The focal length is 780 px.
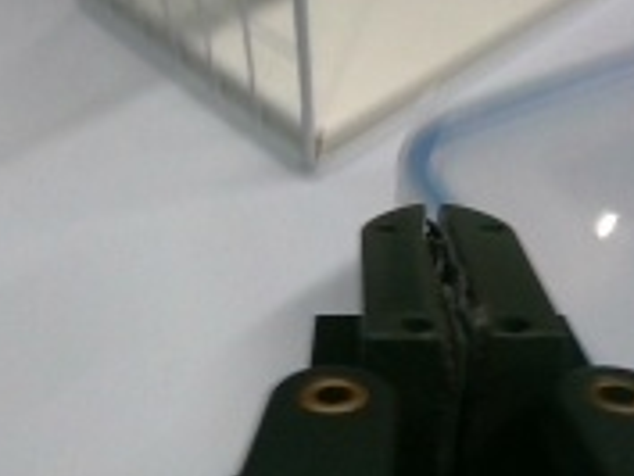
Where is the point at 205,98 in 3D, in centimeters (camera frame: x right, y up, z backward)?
(-4.1, 5.3, -29.7)

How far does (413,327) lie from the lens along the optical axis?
3.24 inches

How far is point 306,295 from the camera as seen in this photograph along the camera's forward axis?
23.2 centimetres

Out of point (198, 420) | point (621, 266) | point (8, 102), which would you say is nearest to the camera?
point (198, 420)

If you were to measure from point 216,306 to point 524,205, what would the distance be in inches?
4.05

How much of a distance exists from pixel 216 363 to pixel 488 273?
140mm

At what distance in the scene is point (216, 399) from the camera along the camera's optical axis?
210mm

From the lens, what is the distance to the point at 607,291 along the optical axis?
0.740 ft

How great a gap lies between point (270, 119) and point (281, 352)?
0.310 feet

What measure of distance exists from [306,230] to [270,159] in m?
0.037

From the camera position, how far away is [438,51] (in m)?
0.290

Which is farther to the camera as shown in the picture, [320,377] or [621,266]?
[621,266]

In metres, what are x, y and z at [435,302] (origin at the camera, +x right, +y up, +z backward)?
(0.013, -0.007, -0.085)

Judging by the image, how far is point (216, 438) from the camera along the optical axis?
20.1cm

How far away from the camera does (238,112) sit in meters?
0.289

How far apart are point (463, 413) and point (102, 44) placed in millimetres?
285

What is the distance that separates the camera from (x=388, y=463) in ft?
0.210

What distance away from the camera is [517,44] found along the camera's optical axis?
1.016 ft

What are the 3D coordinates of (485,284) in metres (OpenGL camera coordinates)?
(0.019, -0.005, -0.087)

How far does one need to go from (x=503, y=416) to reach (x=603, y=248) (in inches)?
6.76

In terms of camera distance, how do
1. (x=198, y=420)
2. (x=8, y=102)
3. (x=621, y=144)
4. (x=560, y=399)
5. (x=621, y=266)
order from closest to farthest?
(x=560, y=399) → (x=198, y=420) → (x=621, y=266) → (x=621, y=144) → (x=8, y=102)

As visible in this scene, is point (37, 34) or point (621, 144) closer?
point (621, 144)

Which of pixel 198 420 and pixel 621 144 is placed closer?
pixel 198 420
